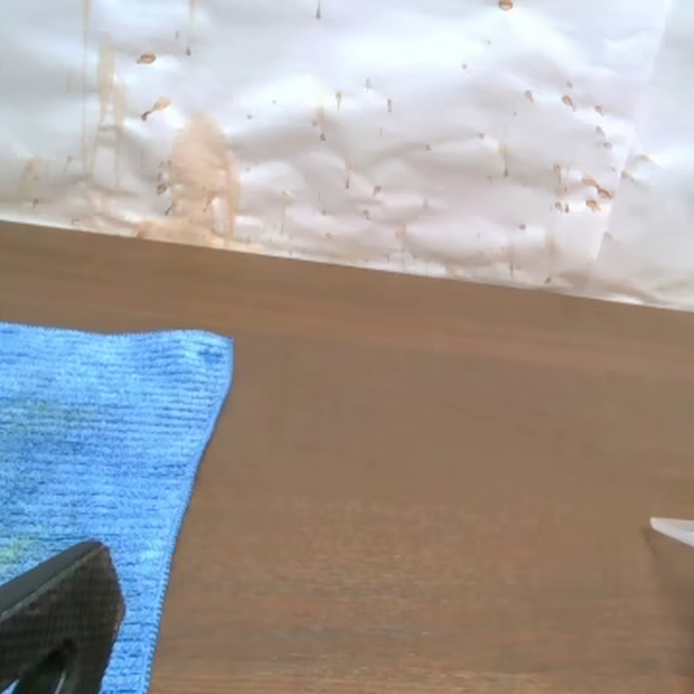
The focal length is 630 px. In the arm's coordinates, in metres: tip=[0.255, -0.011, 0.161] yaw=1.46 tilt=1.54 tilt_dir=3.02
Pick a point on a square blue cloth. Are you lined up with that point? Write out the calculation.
Square blue cloth: at (4, 440)
Spot straight below the gripper: below the image
Error right in the image ≈ -0.200 m
Error up in the image ≈ 0.187 m
Image right, in the arm's axes = (cos(yaw), sin(yaw)) = (cos(1.46), sin(1.46)) = (0.111, 0.994)
Image up, in the arm's axes = (-sin(yaw), cos(yaw)) = (-0.994, 0.111)
Move = error right · image right + error up · image up = -0.200 · (0.111, 0.994) + 0.187 · (-0.994, 0.111) = (-0.208, -0.178) m
Goal = tip + move = (0.255, -0.011) + (-0.208, -0.178) = (0.047, -0.189) m
Length of the move = √((-0.208)² + (-0.178)²) = 0.274 m
Lined up (within 0.02 m)? 0.274 ≥ 0.02, so no
